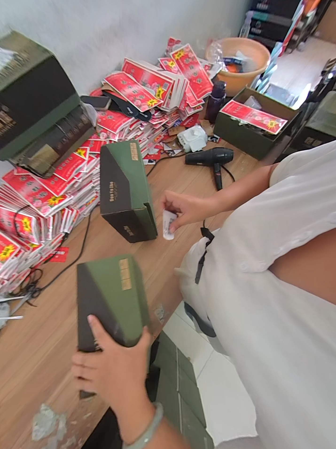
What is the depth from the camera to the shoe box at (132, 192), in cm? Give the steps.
Edge pixels: (115, 142), (133, 243)
Real size parallel to the image plane: about 40.1 cm
Size in pixels = sqrt((133 - 115)^2 + (243 - 142)^2) = 103 px
Focal length: about 160 px
Depth = focal length * real size / size in pixels = 160 * 40.1 / 103 = 62.3 cm
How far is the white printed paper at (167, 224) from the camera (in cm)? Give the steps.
Edge pixels: (170, 211), (166, 240)
Real size parallel to the image plane: about 6.4 cm
Size in pixels = sqrt((170 - 166)^2 + (240 - 211)^2) = 29 px
Depth = focal length * real size / size in pixels = 160 * 6.4 / 29 = 35.3 cm
